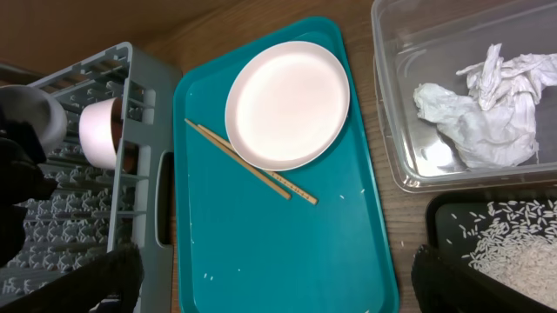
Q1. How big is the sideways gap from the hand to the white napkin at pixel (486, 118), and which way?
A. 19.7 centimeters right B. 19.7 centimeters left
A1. A.

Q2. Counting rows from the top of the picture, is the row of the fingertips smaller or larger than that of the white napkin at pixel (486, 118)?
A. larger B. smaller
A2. A.

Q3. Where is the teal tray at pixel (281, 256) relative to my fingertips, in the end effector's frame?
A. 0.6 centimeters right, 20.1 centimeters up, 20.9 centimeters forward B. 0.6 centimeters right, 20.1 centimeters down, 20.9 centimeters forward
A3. B.

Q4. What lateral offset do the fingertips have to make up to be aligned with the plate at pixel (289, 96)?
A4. 1.7 centimeters right

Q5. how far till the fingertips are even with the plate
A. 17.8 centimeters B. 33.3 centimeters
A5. B.

